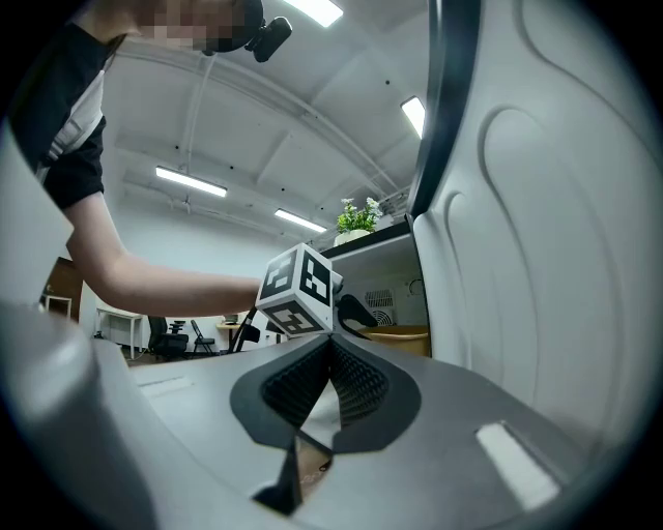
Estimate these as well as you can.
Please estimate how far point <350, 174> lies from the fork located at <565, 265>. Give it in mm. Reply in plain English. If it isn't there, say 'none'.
none
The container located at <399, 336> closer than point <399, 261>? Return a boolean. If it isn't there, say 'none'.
True
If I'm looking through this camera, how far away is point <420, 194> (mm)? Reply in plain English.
From the lens, point <420, 194> is about 133 millimetres away.
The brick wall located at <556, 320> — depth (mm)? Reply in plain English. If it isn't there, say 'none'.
none
